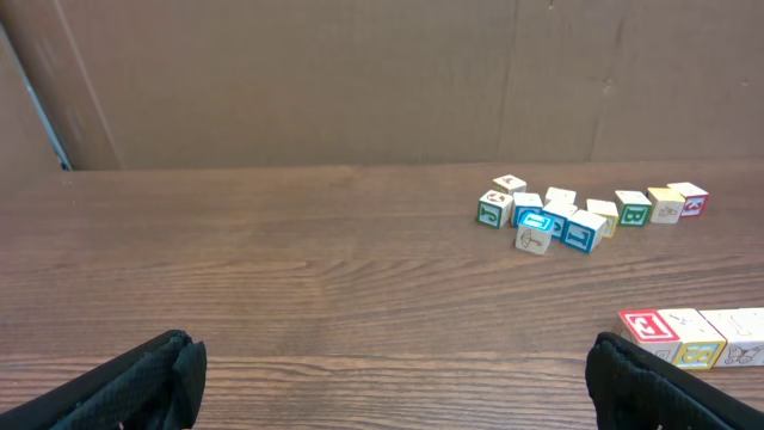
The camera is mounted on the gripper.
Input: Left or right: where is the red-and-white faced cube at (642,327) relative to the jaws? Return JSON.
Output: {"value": "right"}
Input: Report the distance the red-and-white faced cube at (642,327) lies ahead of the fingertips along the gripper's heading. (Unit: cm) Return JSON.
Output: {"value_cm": 13.8}
